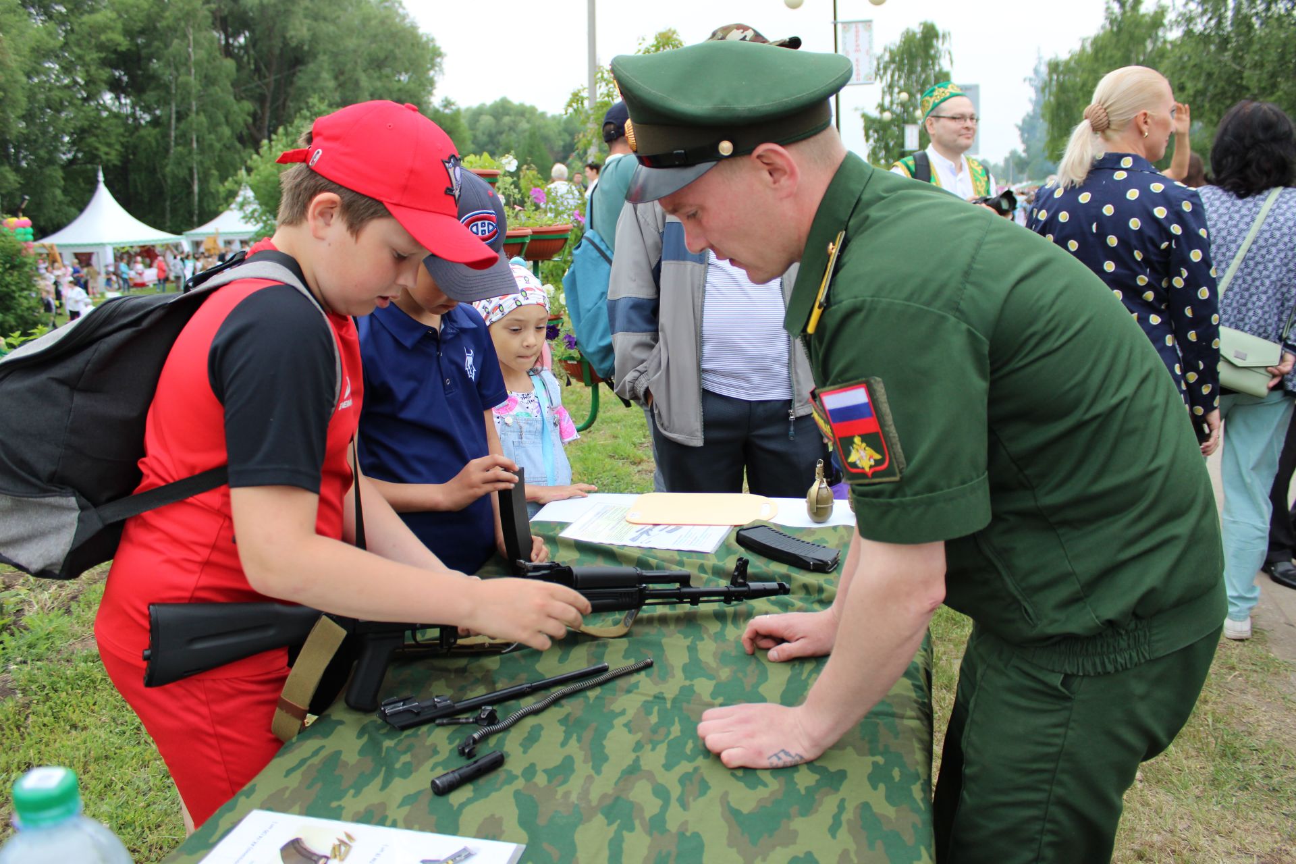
In camera coordinates, the assault rifle located at x=383, y=640 has a depth of 1.38 m.
Measured from the camera, the pistol grip located at x=371, y=670 is 1.37 m away.
The direct distance between the beige folder located at x=700, y=508 and the pistol grip located at x=371, y=670 works out to 0.85 m.
The green peaked cap located at x=718, y=106 appears at a camera distance of 1.16 m.
The range from the camera to the beige folder located at x=700, y=508 is 2.08 m.
From the look of it, the red baseball cap located at x=397, y=173 is 1.28 m from the camera.
The front-to-back separation from the point at x=1045, y=725 back to the point at x=1245, y=518 is 1.65 m.
The image puts the point at x=773, y=414 at a depth of 2.53 m.
